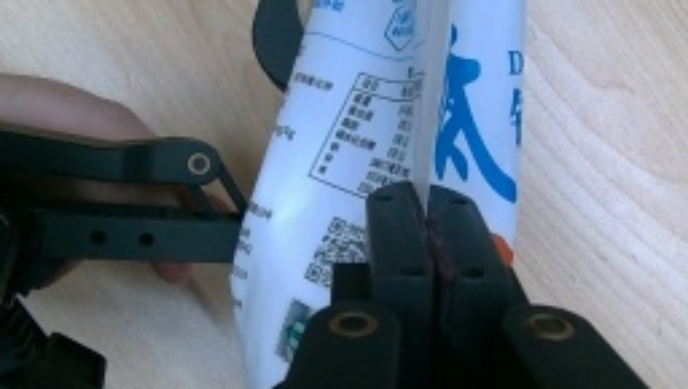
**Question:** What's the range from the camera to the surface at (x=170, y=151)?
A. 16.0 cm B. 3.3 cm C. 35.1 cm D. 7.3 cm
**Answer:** A

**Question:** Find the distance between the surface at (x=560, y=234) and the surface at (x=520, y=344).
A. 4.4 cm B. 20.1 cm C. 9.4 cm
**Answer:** B

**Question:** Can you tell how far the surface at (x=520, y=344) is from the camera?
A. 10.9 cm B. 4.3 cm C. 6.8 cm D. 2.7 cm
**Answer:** C

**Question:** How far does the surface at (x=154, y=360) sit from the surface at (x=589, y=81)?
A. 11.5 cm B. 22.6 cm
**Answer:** B

